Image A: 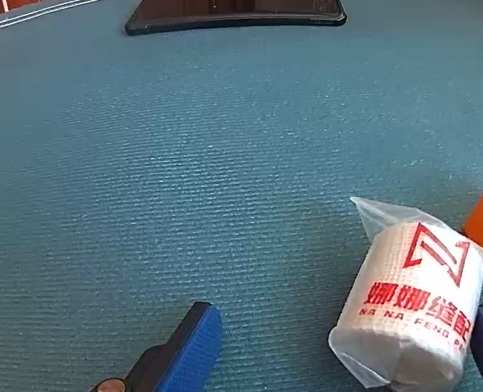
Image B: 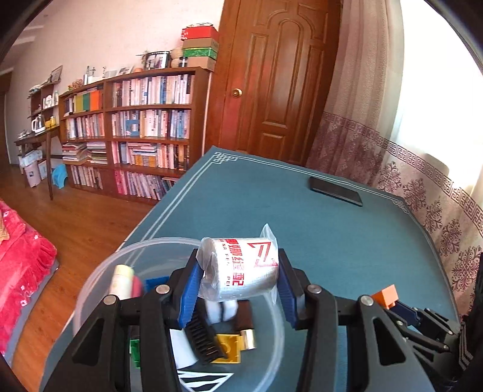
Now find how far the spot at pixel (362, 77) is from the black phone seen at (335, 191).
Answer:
628 mm
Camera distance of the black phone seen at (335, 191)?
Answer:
459 mm
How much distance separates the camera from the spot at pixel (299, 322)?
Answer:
64 mm
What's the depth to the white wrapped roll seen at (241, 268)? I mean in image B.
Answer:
94 mm
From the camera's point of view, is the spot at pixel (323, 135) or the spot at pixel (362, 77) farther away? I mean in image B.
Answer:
the spot at pixel (323, 135)
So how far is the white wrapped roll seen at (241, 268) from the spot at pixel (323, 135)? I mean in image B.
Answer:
1009 mm
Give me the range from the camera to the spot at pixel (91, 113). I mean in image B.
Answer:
1063 mm
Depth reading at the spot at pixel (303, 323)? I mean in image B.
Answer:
64 mm
